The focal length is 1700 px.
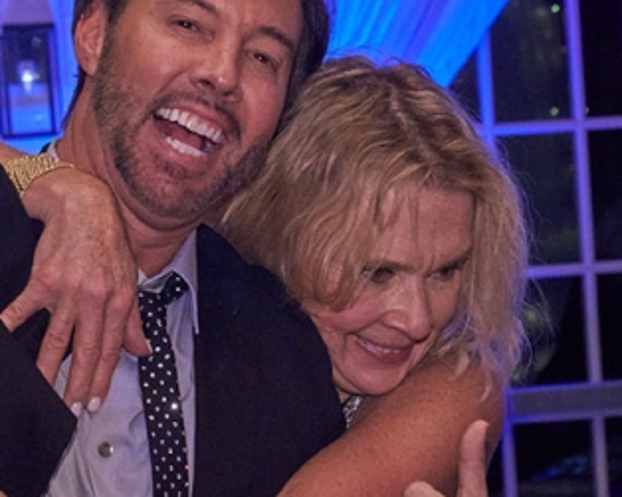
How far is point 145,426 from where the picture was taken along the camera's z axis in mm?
1663

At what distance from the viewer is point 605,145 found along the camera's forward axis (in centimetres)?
536

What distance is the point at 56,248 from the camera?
1.53 m

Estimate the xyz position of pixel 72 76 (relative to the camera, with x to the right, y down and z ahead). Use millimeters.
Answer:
(-710, -513, 5020)

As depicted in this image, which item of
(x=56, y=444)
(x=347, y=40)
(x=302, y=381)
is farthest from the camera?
(x=347, y=40)

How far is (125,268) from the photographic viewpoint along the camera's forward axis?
5.19 ft

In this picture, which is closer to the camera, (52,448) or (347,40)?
(52,448)

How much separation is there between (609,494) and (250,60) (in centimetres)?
381

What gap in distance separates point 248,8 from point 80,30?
23cm

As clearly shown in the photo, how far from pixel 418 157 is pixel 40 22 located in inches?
131

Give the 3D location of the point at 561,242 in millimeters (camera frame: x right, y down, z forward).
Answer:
(784, -19, 5369)

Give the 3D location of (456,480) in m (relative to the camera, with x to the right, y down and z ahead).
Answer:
(0.16, 0.25, 1.84)

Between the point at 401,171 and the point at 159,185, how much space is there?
30cm

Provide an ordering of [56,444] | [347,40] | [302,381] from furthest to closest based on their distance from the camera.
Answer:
[347,40] → [302,381] → [56,444]

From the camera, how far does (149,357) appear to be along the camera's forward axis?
168 centimetres

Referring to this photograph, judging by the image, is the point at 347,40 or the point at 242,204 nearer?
the point at 242,204

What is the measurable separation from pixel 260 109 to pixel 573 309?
12.1 feet

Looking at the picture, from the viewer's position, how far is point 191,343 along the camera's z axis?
1.75 m

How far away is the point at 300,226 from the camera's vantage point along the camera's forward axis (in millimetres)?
1890

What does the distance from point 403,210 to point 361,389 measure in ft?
0.69

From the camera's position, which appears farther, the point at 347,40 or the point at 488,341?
the point at 347,40

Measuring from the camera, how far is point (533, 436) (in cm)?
532

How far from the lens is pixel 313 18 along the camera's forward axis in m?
1.93
